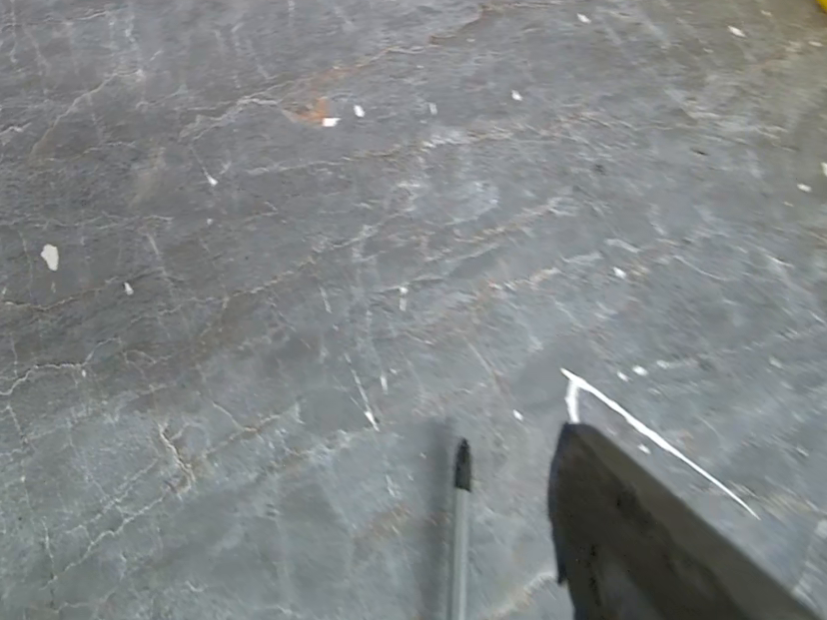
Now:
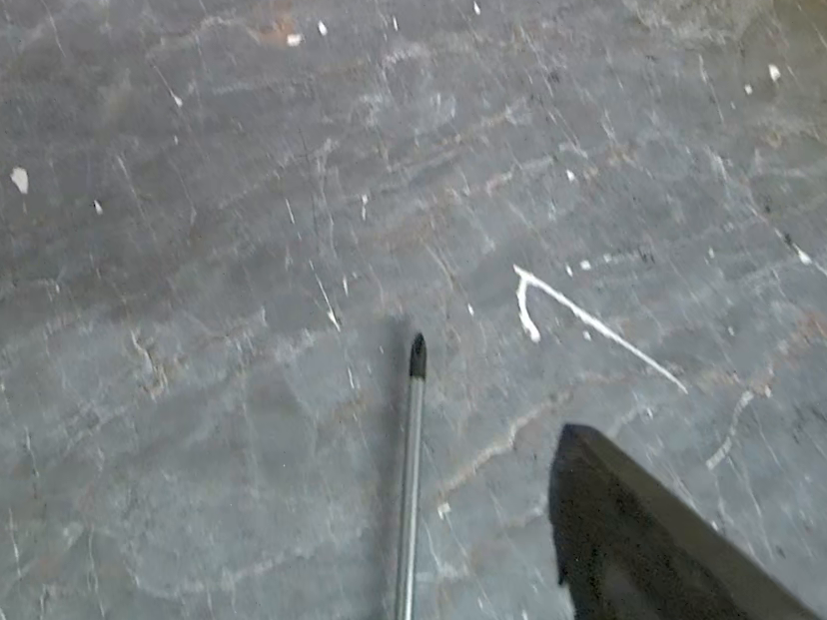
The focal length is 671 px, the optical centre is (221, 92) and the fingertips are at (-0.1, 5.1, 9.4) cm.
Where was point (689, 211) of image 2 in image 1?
[749, 315]
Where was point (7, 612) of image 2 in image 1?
out of view
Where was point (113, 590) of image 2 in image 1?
out of view
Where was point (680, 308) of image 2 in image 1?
[745, 422]
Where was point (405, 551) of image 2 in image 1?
out of view
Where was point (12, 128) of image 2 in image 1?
[44, 203]
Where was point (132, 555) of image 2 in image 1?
out of view
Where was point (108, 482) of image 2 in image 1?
[129, 591]
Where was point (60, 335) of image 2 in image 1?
[84, 424]
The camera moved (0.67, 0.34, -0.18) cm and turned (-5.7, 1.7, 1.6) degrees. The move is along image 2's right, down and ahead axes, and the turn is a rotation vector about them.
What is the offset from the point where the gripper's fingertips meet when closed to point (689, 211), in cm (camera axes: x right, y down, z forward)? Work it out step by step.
Same point in image 1: (749, 315)
Lens distortion: small
Corrected for the turn = (749, 315) rotated by (5.7, -1.7, -1.6) degrees = (709, 225)
Shift in x = 709 - 689 = 20 px
Pixels from centre = 709 - 221 = 488 px
Depth = (focal length × move right - pixels from centre × move ahead) / shift = (671 × 0.67 - 488 × (-0.18)) / 20 = (449.57 - (-87.84)) / 20 = 537.41 / 20 = 26.9 cm
Right of the camera ≈ 18.8 cm
Down from the camera ≈ 4.5 cm
Offset = (right, down, depth) - fingertips = (18.8, 4.5, 26.9) - (-0.1, 5.1, 9.4) = (18.9, -0.6, 17.5) cm
Would closing now pinch that exact spot? no
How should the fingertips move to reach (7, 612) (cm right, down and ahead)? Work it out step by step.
Same point in image 1: out of view, so can't triangulate
Depth ≈ 21.7 cm
Right of the camera ≈ -6.9 cm
Down from the camera ≈ 15.8 cm
Offset = (right, down, depth) - fingertips = (-6.9, 15.8, 21.7) - (-0.1, 5.1, 9.4) = (-6.8, 10.7, 12.3) cm
Would closing now pinch that exact spot? no
